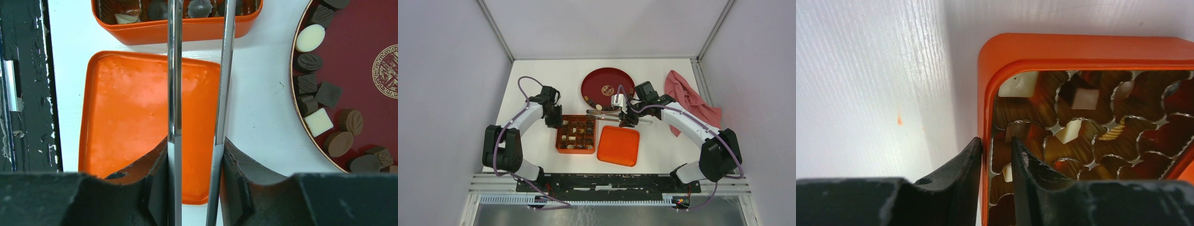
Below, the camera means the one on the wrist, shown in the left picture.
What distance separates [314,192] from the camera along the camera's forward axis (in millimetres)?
32

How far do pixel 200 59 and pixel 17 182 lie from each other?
0.25m

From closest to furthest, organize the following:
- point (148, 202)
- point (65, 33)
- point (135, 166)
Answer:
point (148, 202) < point (135, 166) < point (65, 33)

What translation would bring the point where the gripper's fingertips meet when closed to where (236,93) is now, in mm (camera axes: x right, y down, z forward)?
(53, -44, 121)

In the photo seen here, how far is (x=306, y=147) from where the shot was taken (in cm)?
27.0

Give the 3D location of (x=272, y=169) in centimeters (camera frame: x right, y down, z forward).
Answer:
(10.1, 7.5, 27.2)

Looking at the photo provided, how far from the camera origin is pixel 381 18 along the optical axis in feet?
0.85

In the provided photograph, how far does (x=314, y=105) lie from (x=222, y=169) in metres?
0.19

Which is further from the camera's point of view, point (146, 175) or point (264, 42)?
point (264, 42)

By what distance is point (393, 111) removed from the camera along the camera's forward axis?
262 millimetres

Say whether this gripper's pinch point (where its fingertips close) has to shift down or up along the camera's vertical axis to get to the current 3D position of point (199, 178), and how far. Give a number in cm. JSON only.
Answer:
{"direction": "down", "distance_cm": 6.9}

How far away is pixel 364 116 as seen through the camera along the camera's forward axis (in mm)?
262

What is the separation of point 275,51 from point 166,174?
23.5 cm

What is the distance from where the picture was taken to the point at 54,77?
0.28 meters

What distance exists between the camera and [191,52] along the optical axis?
0.27 m

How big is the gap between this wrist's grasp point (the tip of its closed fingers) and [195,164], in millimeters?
133

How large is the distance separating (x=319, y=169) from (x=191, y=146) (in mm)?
173

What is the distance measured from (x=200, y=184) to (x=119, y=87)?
6.62 inches

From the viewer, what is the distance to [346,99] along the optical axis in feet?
0.86

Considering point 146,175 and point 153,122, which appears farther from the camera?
point 153,122

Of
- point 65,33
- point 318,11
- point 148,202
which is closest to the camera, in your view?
point 148,202

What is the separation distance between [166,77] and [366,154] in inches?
10.64

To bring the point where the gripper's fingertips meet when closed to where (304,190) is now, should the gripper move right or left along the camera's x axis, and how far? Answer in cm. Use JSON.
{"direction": "right", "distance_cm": 1.9}

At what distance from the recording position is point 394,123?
0.859 ft

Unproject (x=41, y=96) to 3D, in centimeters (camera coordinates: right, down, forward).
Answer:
(-21.4, -2.3, 27.6)

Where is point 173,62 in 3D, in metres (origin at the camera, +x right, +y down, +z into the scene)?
(-0.012, -0.024, 0.097)
